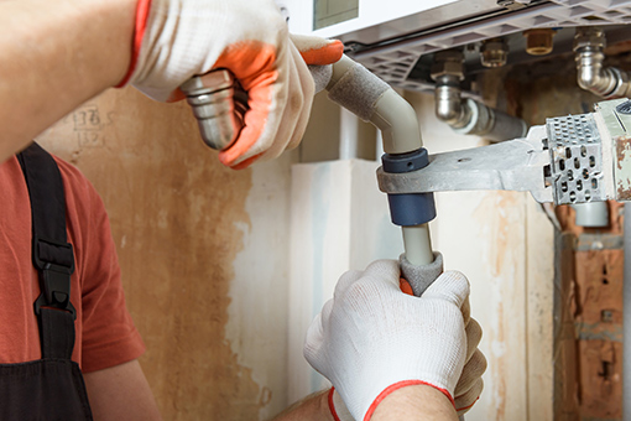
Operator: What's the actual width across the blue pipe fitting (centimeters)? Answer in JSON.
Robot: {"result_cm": 3.9}
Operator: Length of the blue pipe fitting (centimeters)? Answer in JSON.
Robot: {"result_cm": 6.3}
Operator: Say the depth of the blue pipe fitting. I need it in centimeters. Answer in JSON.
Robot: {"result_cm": 75.2}
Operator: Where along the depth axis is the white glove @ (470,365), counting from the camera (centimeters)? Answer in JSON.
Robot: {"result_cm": 78.7}
